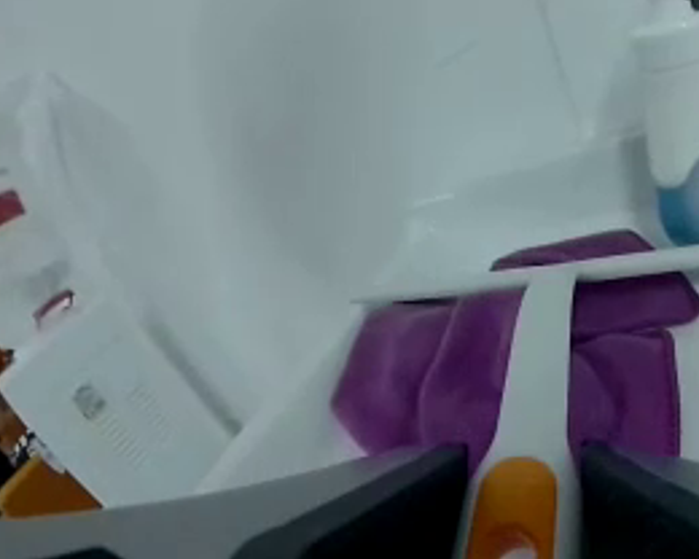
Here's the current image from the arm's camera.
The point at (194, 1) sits 42 centimeters from the camera.
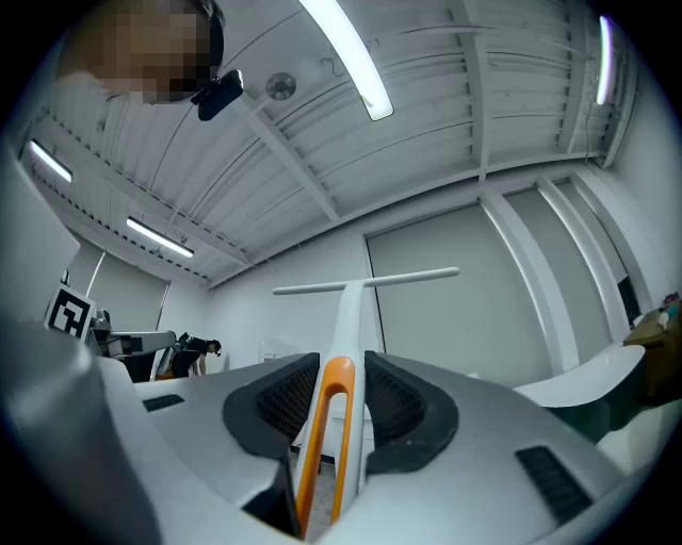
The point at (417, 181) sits 162 centimeters from the camera.
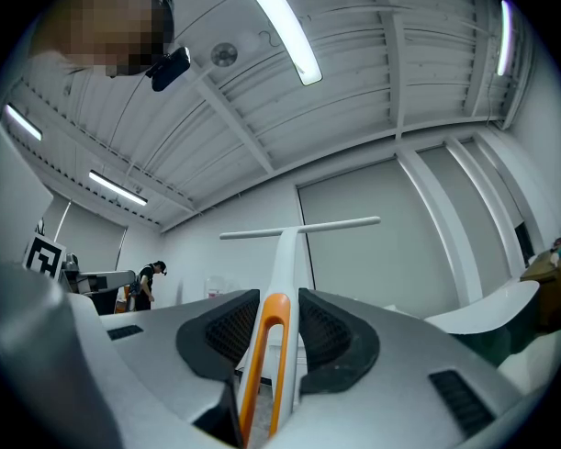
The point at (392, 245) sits 123 centimeters from the camera.
